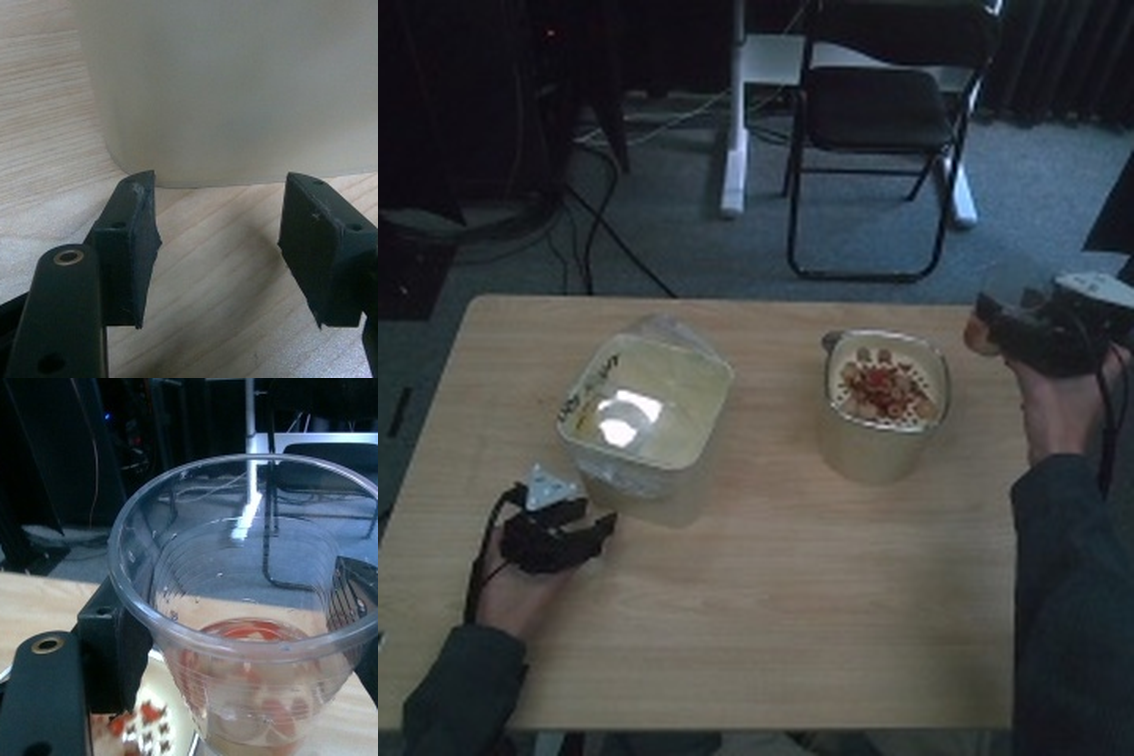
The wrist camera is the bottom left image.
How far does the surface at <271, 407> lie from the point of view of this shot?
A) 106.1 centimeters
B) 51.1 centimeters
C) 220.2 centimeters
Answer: A) 106.1 centimeters
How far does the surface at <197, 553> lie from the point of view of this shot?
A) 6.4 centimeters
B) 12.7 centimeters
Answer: B) 12.7 centimeters
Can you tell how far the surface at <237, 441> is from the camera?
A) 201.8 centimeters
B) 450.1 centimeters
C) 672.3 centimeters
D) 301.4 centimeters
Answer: A) 201.8 centimeters
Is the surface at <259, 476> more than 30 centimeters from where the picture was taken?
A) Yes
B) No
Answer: B) No
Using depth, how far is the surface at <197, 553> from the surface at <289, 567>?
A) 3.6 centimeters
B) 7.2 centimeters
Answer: A) 3.6 centimeters
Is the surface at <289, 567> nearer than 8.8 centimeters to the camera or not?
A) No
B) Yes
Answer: A) No
